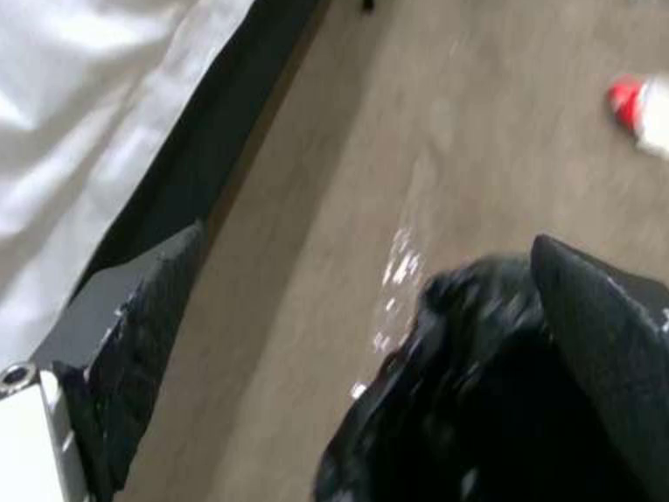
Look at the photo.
**Am I right that pixel (205, 493) is closer to the camera than pixel (391, 273), or not? Return a boolean.**
true

**Range to pixel (609, 211)? In millimeters, please.**
624 millimetres

**Is pixel (548, 185) farther from the camera than pixel (54, 154), or is it the other way around?**
pixel (548, 185)

**what depth is pixel (269, 374) at
In millimeters, please.**
573 millimetres

**Let me know the depth of pixel (17, 163). In millimeters, please.**
195 millimetres

**How much is the distance from pixel (17, 163) to pixel (391, 273)? In millimeters, please.**
488 millimetres

**I'm wondering how far pixel (609, 211) is from pixel (54, 154). In millimeters, please.**
685 millimetres

